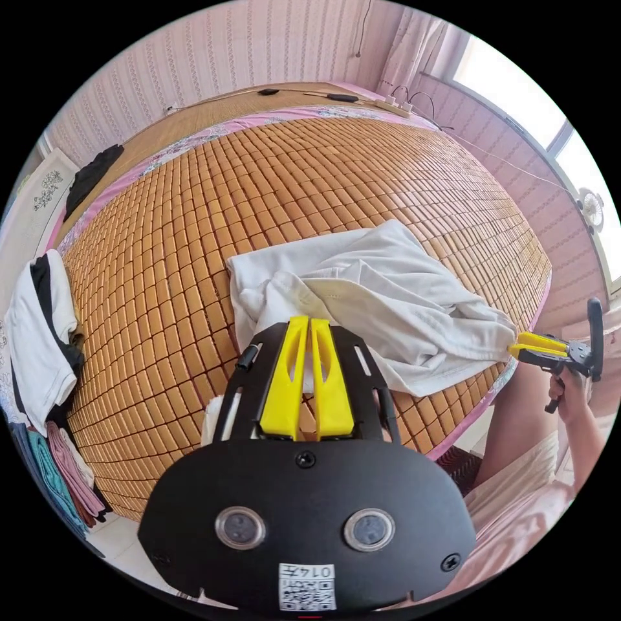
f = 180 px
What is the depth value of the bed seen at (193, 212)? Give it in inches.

9.5

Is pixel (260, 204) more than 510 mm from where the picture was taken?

No.

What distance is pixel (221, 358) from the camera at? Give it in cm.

19.5

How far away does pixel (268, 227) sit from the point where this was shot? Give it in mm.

240

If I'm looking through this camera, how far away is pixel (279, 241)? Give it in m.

0.235

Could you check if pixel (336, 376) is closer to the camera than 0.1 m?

Yes.

